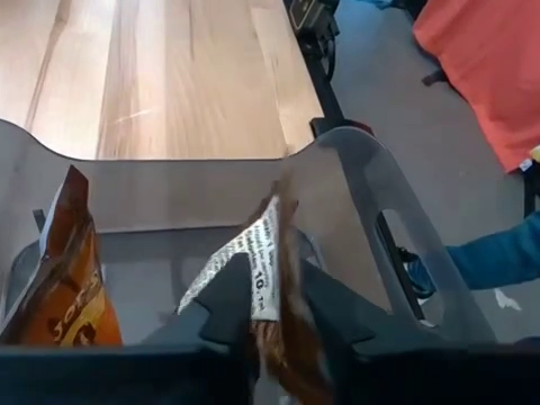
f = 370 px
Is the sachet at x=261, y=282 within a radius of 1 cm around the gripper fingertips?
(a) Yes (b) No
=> (b) No
